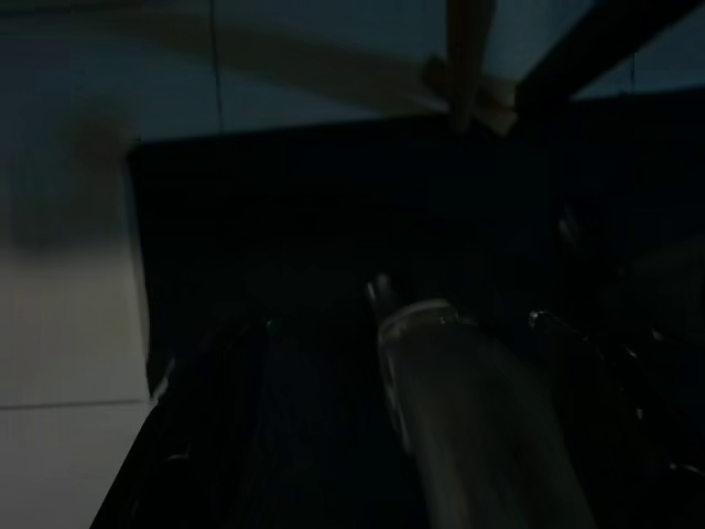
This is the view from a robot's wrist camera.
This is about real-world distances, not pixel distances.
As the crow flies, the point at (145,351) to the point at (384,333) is 19 in.
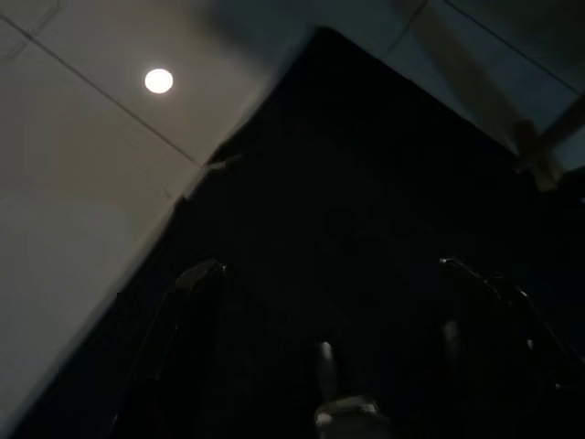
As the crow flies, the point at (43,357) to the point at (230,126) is 22 in.
